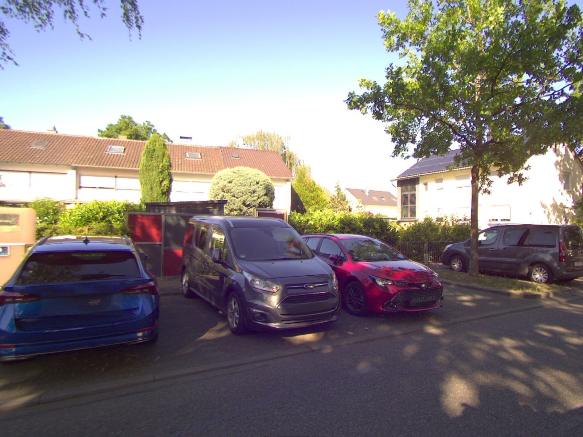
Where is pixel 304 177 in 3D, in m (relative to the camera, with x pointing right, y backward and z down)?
(1.27, -34.76, -3.78)

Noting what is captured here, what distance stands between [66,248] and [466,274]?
1026 cm

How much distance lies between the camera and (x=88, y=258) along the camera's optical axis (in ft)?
21.2

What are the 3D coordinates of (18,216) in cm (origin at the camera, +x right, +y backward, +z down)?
(-656, -877, -5)

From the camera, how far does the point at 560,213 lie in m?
28.6

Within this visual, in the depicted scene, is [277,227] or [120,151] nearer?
[277,227]

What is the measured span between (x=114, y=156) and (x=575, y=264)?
86.3 feet

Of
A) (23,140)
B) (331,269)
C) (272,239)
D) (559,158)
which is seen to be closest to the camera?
(331,269)

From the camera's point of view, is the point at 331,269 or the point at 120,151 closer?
the point at 331,269

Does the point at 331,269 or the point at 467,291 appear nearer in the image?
the point at 331,269

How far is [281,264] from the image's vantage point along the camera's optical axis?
217 inches

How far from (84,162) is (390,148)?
20.9 meters

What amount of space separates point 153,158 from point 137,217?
29.5 feet

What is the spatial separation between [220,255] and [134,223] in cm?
505

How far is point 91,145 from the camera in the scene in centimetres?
2640

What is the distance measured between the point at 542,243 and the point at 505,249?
1048mm

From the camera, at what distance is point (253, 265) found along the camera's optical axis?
5.56m

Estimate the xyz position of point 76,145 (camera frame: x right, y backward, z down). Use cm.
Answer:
(-1542, -2613, -507)

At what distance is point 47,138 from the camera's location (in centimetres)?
2612

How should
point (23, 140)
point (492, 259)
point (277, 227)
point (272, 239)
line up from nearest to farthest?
1. point (277, 227)
2. point (272, 239)
3. point (492, 259)
4. point (23, 140)

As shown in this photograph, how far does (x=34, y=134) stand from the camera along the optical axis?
86.6ft

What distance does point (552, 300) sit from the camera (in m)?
8.10

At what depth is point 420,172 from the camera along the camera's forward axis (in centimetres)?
3248
